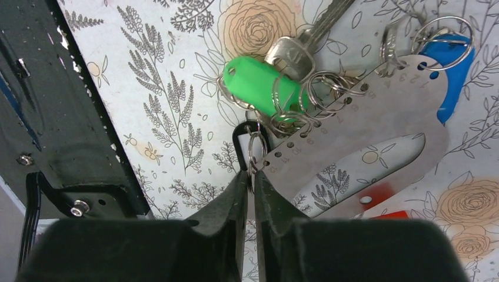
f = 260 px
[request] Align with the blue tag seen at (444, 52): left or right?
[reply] right
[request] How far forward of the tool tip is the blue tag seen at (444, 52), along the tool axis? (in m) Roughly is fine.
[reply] 0.03 m
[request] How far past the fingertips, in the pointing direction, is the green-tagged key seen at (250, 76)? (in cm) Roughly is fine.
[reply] 3 cm
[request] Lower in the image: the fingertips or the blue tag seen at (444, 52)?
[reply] the fingertips
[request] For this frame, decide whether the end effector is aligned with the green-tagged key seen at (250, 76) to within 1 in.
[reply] no
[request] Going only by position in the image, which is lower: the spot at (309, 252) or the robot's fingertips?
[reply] the spot at (309, 252)
